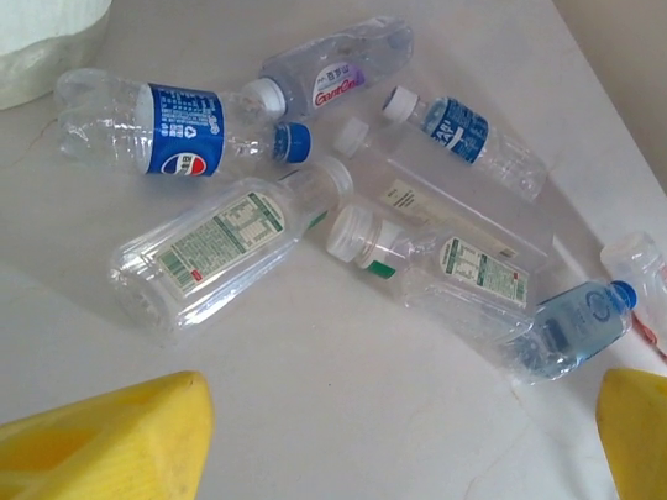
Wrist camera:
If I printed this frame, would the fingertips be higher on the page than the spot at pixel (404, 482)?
Yes.
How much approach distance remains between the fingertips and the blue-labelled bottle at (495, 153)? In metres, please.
Something like 0.350 metres.
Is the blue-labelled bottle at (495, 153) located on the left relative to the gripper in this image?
no
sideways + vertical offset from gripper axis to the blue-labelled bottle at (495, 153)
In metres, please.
Move 0.086 metres to the right and 0.067 metres down.
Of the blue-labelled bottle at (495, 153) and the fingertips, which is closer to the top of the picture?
The blue-labelled bottle at (495, 153) is nearer the top of the picture than the fingertips.
